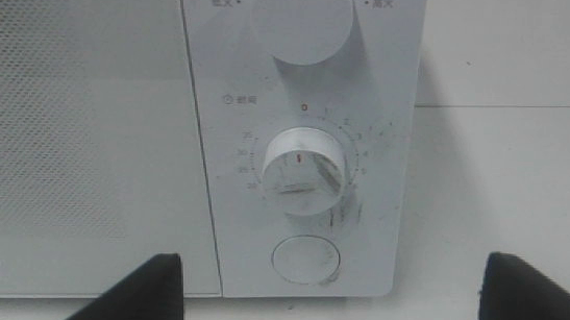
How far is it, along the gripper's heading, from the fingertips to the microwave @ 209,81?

0.11 m

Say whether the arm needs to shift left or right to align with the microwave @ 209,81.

Left

